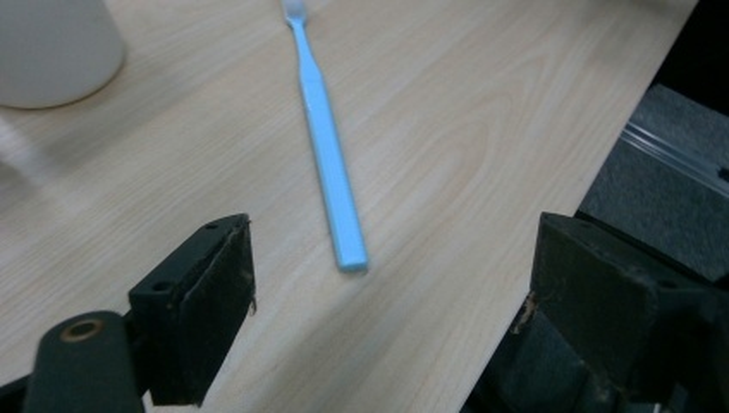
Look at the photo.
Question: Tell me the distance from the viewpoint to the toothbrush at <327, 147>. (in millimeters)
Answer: 173 mm

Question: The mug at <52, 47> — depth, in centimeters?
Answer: 15.6 cm

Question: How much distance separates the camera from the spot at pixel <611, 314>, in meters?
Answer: 0.069 m

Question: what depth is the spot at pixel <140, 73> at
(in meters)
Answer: 0.194 m

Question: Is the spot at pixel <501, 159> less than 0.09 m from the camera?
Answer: no

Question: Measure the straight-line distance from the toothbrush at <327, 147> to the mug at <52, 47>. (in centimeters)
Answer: 12.2 cm

